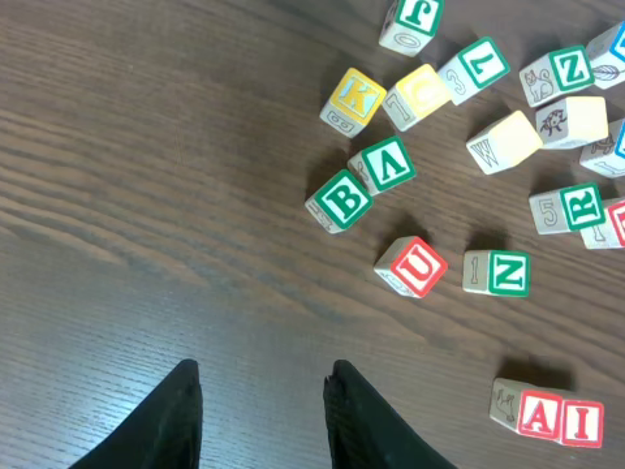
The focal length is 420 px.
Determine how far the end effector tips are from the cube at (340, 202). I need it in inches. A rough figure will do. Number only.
8
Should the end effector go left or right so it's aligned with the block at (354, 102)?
right
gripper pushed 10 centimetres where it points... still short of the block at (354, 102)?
yes
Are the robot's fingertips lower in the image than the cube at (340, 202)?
yes
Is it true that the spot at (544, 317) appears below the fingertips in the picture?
no
